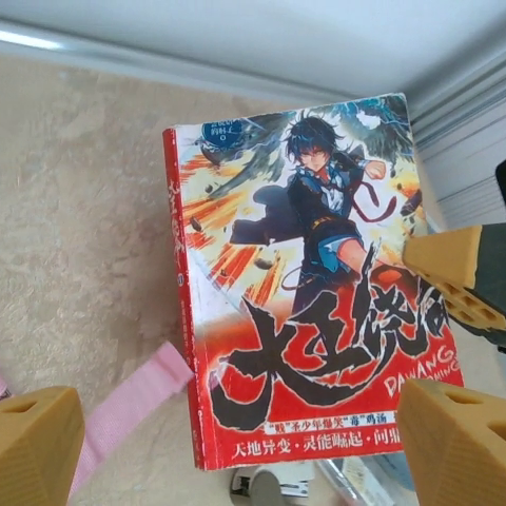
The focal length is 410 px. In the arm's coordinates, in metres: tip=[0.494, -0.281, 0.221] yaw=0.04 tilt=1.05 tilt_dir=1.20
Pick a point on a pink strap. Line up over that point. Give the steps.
Pink strap: at (163, 376)
Where the gripper would land: (45, 431)
Error right in the picture ≈ 0.045 m
Error up in the picture ≈ 0.027 m
Picture right, in the arm's axes = (cos(yaw), sin(yaw)) = (cos(0.04), sin(0.04)) = (0.999, 0.040)
Picture up, in the arm's axes = (-sin(yaw), cos(yaw)) = (-0.040, 0.999)
Move = error right * picture right + error up * picture up = 0.045 * (0.999, 0.040) + 0.027 * (-0.040, 0.999) = (0.044, 0.029) m
Goal = tip + move = (0.494, -0.281) + (0.044, 0.029) = (0.538, -0.252) m
Distance to move = sqrt(0.044^2 + 0.029^2) = 0.053 m
Lined up before the move (within 0.02 m)? 0.053 >= 0.02, so no
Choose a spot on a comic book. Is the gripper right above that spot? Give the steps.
Comic book: at (308, 322)
Where the gripper would land: (45, 431)
Error right in the picture ≈ 0.103 m
Error up in the picture ≈ 0.056 m
Picture right, in the arm's axes = (cos(yaw), sin(yaw)) = (cos(0.04), sin(0.04)) = (0.999, 0.040)
Picture up, in the arm's axes = (-sin(yaw), cos(yaw)) = (-0.040, 0.999)
Move = error right * picture right + error up * picture up = 0.103 * (0.999, 0.040) + 0.056 * (-0.040, 0.999) = (0.101, 0.060) m
Goal = tip + move = (0.494, -0.281) + (0.101, 0.060) = (0.595, -0.221) m
Distance to move = sqrt(0.101^2 + 0.060^2) = 0.117 m
Lined up (within 0.02 m)? 0.117 >= 0.02, so no
